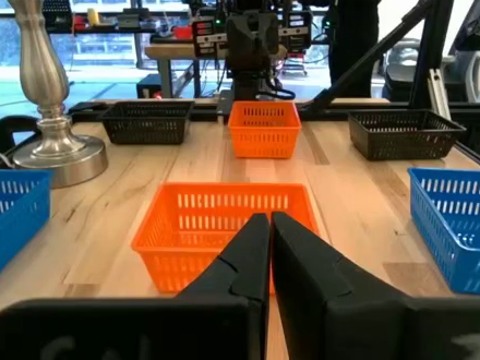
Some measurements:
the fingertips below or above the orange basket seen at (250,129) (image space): below
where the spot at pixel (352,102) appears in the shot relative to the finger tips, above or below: above
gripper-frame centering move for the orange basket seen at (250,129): right 1.1 centimeters and down 7.7 centimeters
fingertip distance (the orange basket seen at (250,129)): 44.9 centimeters
